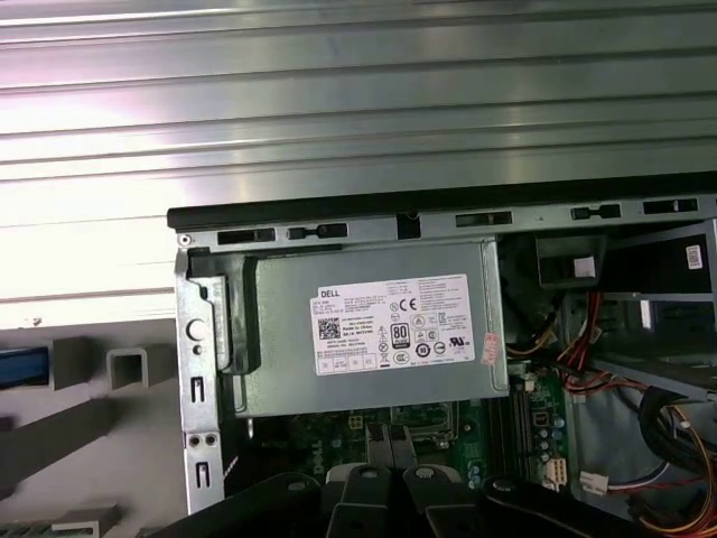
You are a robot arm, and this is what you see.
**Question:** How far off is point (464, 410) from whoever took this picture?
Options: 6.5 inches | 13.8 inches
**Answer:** 13.8 inches

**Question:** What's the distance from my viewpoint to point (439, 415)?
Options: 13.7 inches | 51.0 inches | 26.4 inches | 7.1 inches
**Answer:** 13.7 inches

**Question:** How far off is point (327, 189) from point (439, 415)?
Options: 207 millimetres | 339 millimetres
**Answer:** 207 millimetres

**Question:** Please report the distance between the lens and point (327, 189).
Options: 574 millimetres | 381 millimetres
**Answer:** 381 millimetres

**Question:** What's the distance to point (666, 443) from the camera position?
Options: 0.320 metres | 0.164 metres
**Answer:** 0.320 metres

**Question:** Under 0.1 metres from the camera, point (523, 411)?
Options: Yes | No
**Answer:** No

